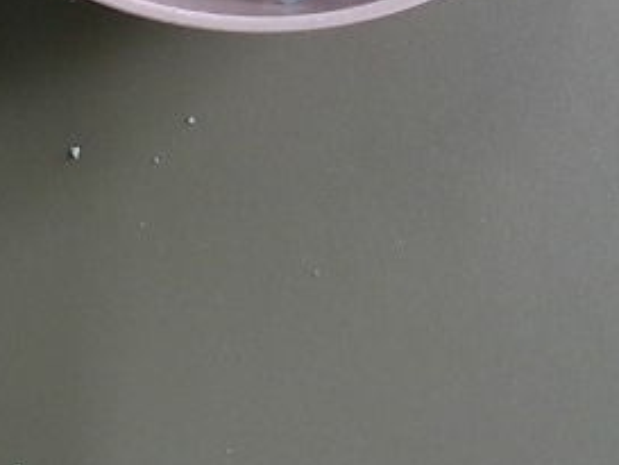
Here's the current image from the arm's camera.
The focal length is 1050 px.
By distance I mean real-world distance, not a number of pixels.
distance the spot at 162,327 to the spot at 409,350	78 mm
Euclidean distance the spot at 314,352 to the spot at 264,134	70 mm
the spot at 314,352 depth value	338 mm
the spot at 536,420 depth	344 mm
Distance (the spot at 536,420, the spot at 459,420)	24 mm
